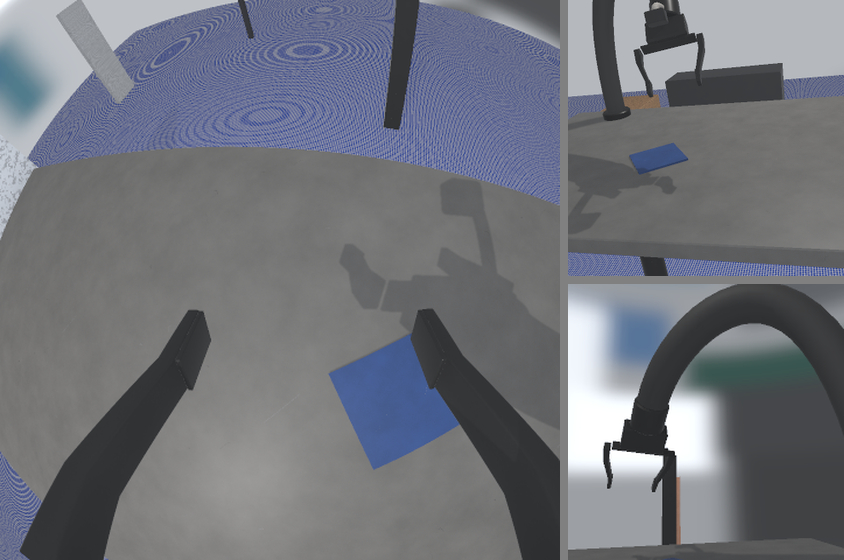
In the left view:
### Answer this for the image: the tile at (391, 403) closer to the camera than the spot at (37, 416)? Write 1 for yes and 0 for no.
1

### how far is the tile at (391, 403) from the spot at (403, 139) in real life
1647 millimetres

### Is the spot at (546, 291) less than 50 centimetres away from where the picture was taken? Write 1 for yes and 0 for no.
1

